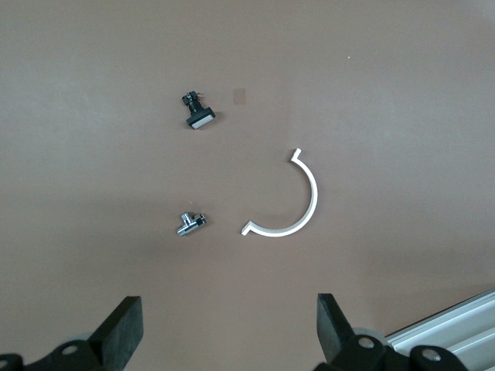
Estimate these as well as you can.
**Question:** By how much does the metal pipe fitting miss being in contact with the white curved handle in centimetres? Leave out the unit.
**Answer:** 7.0

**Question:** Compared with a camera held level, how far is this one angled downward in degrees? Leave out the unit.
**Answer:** 84

